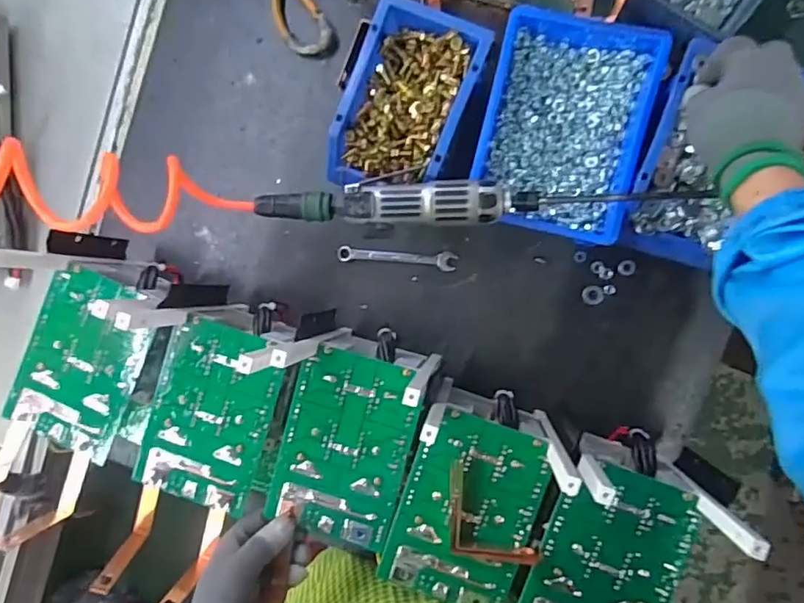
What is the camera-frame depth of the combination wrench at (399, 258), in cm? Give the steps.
Edges: (336, 255), (457, 262)
Physical size across the line of sight ≈ 13.2 cm
Apparent size = √((457 - 336)² + (262 - 255)²) = 121 px
Focal length ≈ 550 px
Distance = focal length · physical size / apparent size = 550 · 13.2 / 121 = 60.0 cm
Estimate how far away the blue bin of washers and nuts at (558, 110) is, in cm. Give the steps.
Edges: (594, 19), (541, 231)
Physical size across the line of sight ≈ 21.4 cm
Apparent size = √((594 - 541)² + (231 - 19)²) = 219 px
Distance = focal length · physical size / apparent size = 550 · 21.4 / 219 = 53.7 cm
